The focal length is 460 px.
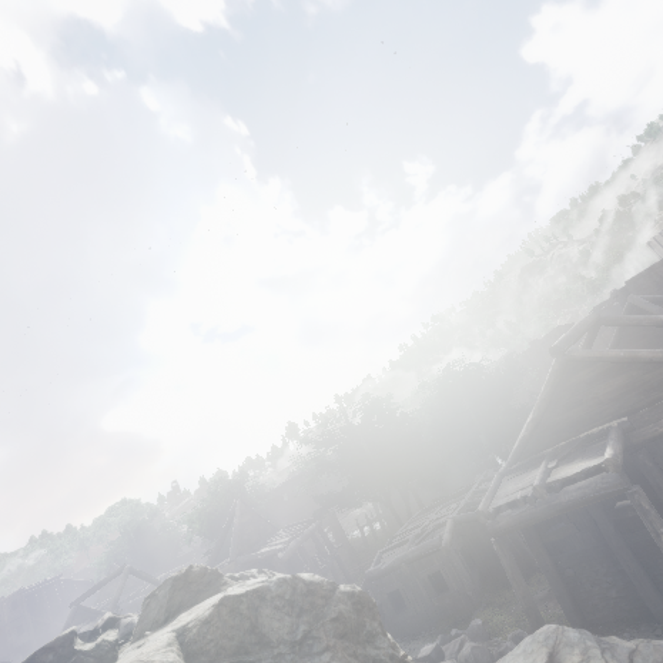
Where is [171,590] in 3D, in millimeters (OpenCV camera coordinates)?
(-2614, 4199, 7838)

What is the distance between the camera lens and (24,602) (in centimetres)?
5830

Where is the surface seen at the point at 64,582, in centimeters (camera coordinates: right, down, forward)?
(-3617, 3370, 6472)

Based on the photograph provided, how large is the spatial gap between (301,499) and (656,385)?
142 ft

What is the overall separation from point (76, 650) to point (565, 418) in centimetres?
1433

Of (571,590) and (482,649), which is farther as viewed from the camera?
(571,590)

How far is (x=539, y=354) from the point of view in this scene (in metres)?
74.1

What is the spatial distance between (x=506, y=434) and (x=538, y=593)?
54.6 feet

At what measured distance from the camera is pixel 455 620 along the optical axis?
21.1 metres

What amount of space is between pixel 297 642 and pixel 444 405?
32050mm

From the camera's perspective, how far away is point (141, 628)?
7.78 m

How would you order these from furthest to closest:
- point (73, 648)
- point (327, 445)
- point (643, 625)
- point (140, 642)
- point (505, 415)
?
point (327, 445), point (505, 415), point (643, 625), point (140, 642), point (73, 648)

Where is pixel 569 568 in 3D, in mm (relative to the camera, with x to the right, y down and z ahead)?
(7754, 7647, 15798)

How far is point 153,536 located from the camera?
6588 cm

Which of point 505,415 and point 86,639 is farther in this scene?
point 505,415

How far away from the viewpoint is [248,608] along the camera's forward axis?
6.70 meters

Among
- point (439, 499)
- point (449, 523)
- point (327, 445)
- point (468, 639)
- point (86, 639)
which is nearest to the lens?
point (86, 639)

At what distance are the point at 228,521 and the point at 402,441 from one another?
53.2 ft

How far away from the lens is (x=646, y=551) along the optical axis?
46.7 ft

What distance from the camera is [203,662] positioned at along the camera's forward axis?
6.09m

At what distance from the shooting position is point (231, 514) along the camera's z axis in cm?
3222

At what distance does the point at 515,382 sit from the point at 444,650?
2292cm

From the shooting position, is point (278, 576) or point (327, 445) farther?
point (327, 445)
